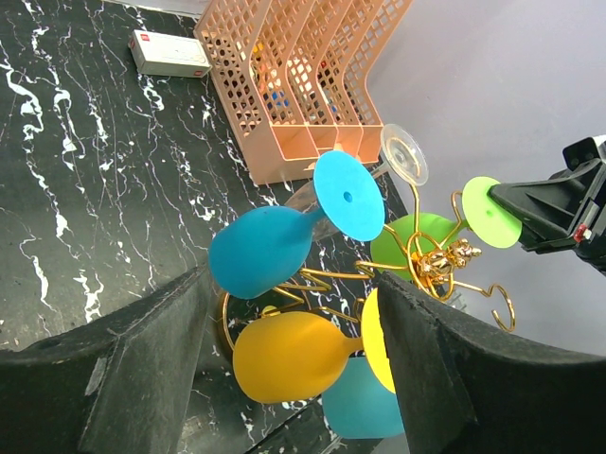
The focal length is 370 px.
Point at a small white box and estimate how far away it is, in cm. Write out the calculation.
Location: (161, 54)
Edges: (132, 50), (208, 62)
Size in pixels = sqrt((208 - 132)^2 + (62 - 50)^2) = 77 px
True size: about 11.9 cm
Depth = focal length * true size / size in pixels = 370 * 11.9 / 77 = 57.2 cm
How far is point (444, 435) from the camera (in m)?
0.082
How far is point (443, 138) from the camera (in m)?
0.841
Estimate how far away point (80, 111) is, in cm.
49.1
